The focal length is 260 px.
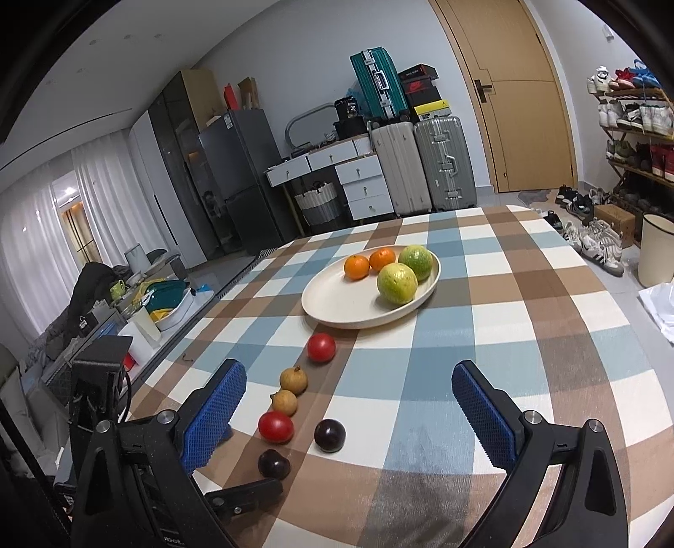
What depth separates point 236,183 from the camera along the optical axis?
7.605 ft

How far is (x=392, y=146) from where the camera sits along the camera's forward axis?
1.895 m

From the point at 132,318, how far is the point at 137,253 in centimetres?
100.2

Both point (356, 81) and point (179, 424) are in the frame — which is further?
point (356, 81)

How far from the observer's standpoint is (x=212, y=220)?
110.22 inches

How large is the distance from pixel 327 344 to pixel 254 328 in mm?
178

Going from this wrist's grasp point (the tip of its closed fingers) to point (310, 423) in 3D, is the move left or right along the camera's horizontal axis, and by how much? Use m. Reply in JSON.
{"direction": "left", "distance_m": 0.036}

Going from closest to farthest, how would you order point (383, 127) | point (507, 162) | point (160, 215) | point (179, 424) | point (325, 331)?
point (179, 424), point (325, 331), point (383, 127), point (507, 162), point (160, 215)

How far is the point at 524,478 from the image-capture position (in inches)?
1.55

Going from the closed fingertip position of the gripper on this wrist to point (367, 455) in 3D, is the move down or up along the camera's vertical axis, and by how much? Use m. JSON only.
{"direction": "down", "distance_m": 0.089}

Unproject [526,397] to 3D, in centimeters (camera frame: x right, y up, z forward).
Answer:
(14.2, -8.4, 15.7)

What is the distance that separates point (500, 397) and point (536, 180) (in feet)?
10.443

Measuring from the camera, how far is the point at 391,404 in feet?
0.670

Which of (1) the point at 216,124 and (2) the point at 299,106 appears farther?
(2) the point at 299,106

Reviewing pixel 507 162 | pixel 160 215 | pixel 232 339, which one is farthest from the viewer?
pixel 160 215

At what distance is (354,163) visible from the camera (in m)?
2.054

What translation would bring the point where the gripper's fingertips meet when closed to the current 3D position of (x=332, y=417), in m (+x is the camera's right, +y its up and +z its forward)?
(-0.016, -0.075, 0.082)

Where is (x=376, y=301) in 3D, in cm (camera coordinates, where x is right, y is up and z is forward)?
(3.6, -1.3, 33.7)

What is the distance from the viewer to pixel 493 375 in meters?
0.189

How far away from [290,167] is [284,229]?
681 millimetres

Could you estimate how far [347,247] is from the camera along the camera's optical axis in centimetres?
56.5

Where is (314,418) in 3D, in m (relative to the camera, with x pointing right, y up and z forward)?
(-0.031, -0.115, 0.215)

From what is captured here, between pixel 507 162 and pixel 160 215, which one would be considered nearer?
pixel 507 162

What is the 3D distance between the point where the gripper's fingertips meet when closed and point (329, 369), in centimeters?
14.7

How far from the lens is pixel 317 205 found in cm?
228.1

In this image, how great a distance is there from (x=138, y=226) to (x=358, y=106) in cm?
330.0

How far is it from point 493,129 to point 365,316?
9.509 feet
